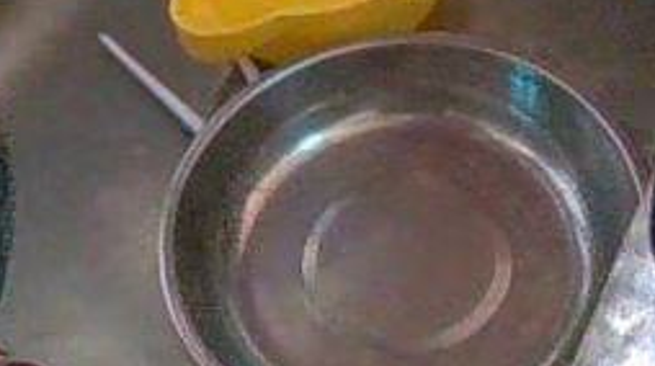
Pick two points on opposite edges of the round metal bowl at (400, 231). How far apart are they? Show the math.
True size ≈ 15.6 cm
Endpoints: (170, 312), (628, 152)
Size in the image = √((628 - 170)² + (312 - 152)²) = 485 px
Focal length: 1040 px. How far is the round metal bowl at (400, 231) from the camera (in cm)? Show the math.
Depth = focal length × true size / size in the image = 1040 × 15.6 / 485 = 33.5 cm
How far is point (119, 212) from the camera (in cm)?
38.8
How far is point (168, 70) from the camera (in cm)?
43.0
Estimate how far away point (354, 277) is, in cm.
35.7
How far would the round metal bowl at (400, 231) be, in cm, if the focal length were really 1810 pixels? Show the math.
Depth = focal length × true size / size in the image = 1810 × 15.6 / 485 = 58.2 cm
